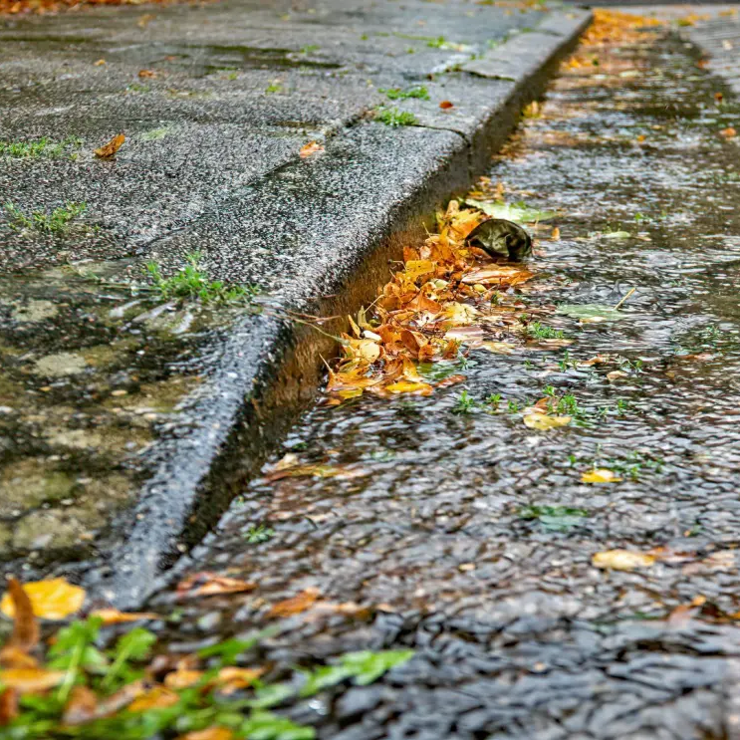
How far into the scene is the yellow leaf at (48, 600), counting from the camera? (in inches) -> 41.0 in
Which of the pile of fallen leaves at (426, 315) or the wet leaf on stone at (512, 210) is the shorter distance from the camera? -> the pile of fallen leaves
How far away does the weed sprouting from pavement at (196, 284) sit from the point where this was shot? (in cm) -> 133.8 cm
